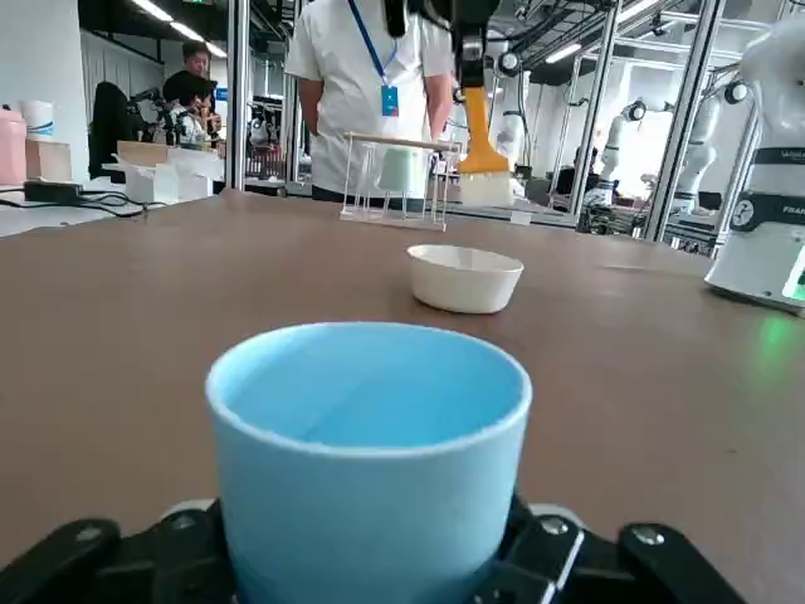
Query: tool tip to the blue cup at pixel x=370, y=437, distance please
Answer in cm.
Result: 2.1 cm
